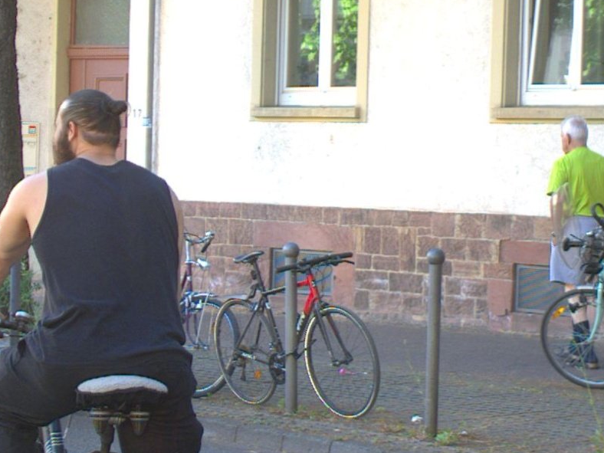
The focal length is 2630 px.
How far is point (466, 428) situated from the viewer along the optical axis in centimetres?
1514

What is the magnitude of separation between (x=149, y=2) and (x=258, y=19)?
3470mm

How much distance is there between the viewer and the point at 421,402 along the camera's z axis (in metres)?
16.5

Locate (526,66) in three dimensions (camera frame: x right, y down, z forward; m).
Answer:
(1.85, -1.31, 21.75)

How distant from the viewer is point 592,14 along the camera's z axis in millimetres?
21621

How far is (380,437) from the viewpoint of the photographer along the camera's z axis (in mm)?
14721

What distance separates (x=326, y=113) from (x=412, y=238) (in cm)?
148

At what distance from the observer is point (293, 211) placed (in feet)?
78.2

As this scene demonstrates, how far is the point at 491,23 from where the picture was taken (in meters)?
22.1

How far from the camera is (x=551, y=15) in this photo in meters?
21.8

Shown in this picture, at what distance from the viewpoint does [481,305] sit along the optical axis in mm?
22076

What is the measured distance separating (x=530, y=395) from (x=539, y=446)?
244cm

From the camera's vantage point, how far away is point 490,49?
72.3ft

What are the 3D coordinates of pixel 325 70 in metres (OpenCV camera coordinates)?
(0.21, -1.43, 24.29)

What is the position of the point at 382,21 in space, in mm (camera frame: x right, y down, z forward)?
(850, -2158, 27772)
